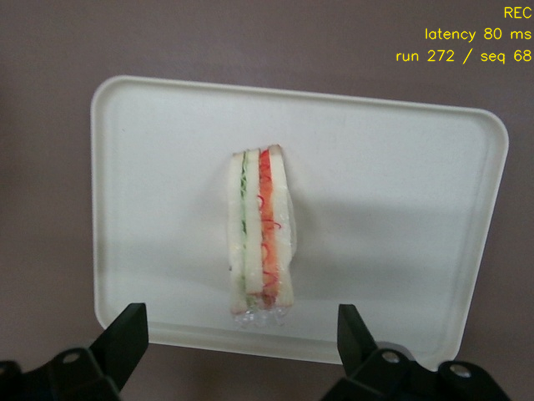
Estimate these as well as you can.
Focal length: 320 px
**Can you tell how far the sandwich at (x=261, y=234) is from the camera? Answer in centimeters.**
Approximately 25.5 centimetres.

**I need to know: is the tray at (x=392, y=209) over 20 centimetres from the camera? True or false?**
True.

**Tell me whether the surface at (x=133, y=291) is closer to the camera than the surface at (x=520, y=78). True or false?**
False.

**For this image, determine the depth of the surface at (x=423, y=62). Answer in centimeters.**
Approximately 28.7 centimetres.

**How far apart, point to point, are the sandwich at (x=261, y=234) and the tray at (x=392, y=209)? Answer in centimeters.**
Approximately 14.0 centimetres.

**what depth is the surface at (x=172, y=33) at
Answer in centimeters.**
Approximately 29.3 centimetres.

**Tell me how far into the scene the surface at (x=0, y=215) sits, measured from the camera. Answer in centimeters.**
Approximately 33.5 centimetres.

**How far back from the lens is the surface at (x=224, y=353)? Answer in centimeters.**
Approximately 35.4 centimetres.

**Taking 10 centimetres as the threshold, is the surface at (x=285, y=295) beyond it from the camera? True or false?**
True.

